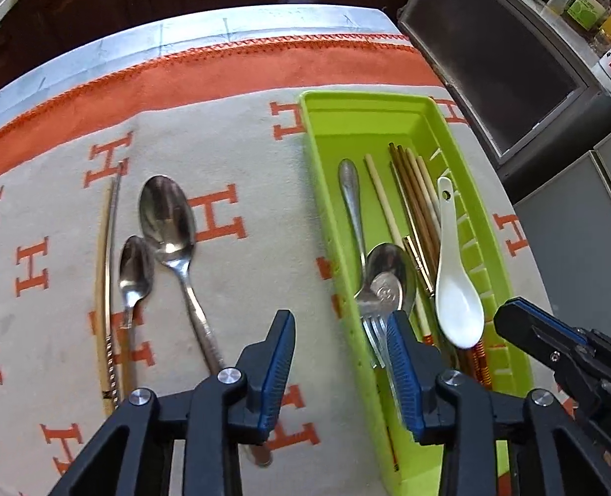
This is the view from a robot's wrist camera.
(1) Of the grey cabinet seen at (496,71) and the large spoon seen at (167,218), which sits deeper in the scene?
Solution: The grey cabinet.
(2) Estimate the camera's range to the metal spoon seen at (387,271).
Solution: Roughly 19.9 cm.
(3) From the camera's viewpoint, is the lime green tray seen at (310,145) closer in than the cloth seen at (249,184)? Return a boolean.
Solution: True
(4) Distance of the white ceramic spoon seen at (457,298) from the lens?
Solution: Roughly 19.5 cm.
(5) Estimate depth: the small spoon seen at (135,268).
Solution: Roughly 18.5 cm.
(6) how far the grey cabinet seen at (496,71) from pixel (387,458)
Solution: Roughly 72.7 cm.
(7) Tell me the distance from the camera to the fork seen at (375,326).
Solution: Roughly 18.8 cm.
